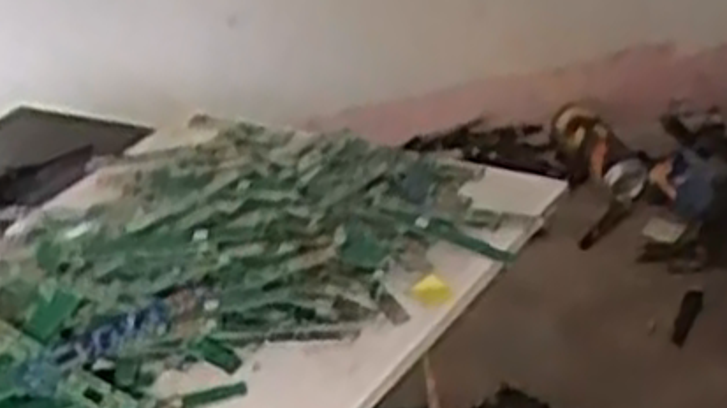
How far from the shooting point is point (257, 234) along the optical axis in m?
0.690

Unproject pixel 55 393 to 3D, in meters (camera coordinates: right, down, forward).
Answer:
(-0.144, 0.090, 0.634)

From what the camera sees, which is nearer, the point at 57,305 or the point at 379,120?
the point at 57,305

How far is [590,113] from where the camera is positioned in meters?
1.336

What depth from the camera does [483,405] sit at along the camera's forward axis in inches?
46.33

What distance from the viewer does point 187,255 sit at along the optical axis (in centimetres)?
68.7

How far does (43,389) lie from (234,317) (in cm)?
9.5

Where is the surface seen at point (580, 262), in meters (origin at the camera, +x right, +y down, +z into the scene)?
(0.215, 0.059, 1.280)

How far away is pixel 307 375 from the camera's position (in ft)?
2.120

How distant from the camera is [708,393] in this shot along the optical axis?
1181mm

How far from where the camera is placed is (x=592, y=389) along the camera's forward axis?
3.920 ft

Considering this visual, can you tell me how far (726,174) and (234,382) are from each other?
0.784m

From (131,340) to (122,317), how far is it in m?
0.013

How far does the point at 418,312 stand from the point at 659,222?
669 mm

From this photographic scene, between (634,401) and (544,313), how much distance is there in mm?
124

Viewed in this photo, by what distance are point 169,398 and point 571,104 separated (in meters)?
0.786

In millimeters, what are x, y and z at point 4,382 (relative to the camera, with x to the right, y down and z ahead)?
(-167, 84, 634)

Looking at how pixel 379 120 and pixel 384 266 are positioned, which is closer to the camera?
pixel 384 266

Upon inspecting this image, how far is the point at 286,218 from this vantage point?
704 mm

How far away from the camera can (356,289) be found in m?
0.686
